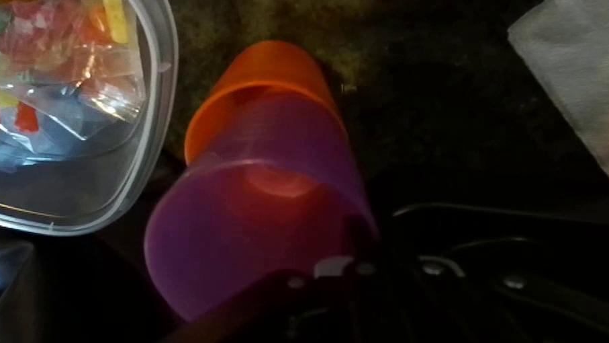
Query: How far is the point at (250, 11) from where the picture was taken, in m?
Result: Roughly 0.277 m from the viewpoint.
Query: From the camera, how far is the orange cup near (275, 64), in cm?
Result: The orange cup near (275, 64) sits about 23.5 cm away.
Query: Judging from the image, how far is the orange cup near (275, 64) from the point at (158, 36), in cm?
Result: Around 5.8 cm.
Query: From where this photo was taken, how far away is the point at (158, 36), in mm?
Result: Somewhere near 199 mm.
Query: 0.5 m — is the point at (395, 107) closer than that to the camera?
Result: Yep.
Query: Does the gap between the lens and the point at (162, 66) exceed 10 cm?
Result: Yep.
